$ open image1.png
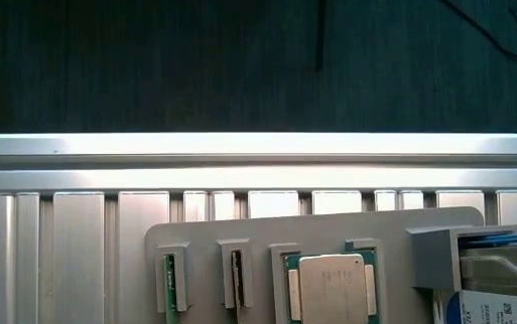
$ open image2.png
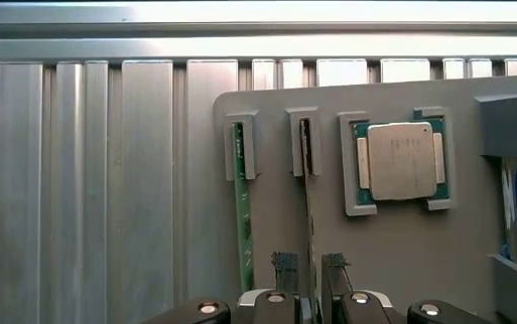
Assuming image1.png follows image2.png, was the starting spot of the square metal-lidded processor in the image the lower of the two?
no
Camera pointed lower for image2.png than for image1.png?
yes
